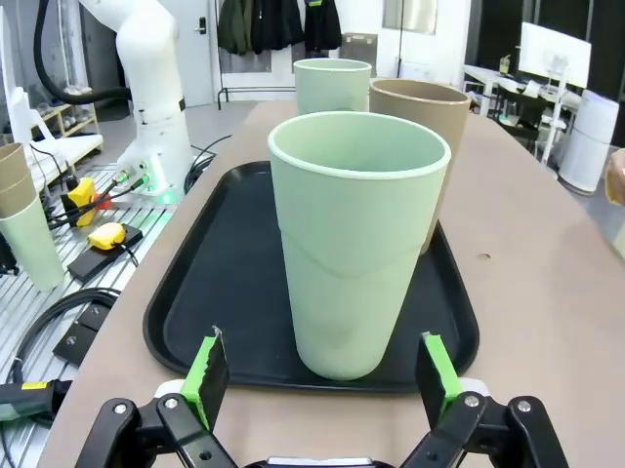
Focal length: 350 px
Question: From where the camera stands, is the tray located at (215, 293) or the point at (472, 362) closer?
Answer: The point at (472, 362) is closer.

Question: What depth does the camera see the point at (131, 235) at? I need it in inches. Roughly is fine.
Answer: It's about 23 in away.

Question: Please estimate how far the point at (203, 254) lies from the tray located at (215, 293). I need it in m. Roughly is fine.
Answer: Just about 0.06 m.

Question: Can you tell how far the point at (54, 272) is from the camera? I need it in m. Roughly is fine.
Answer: 0.49 m from the camera.

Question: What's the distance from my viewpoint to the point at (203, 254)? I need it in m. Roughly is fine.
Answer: Roughly 0.34 m from the viewpoint.

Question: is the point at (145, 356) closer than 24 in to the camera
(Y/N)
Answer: Y

